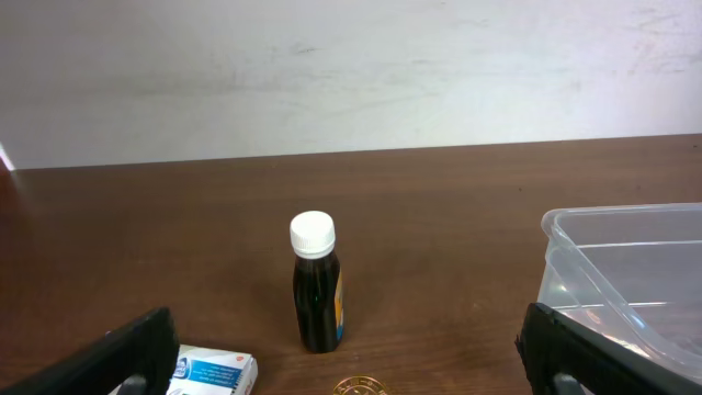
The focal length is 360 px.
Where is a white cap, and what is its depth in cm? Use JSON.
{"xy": [313, 237], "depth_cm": 23.6}
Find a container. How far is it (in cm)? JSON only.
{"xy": [622, 274], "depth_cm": 29.7}
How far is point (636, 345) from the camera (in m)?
0.17
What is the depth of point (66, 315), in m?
0.32
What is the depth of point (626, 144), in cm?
61.6
